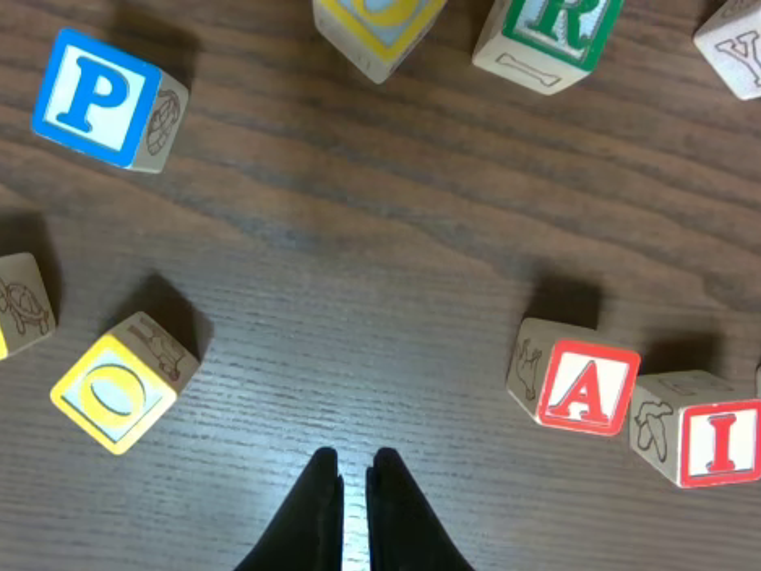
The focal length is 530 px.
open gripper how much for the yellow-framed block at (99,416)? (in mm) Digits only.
30
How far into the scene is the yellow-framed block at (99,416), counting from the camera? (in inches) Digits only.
6.4
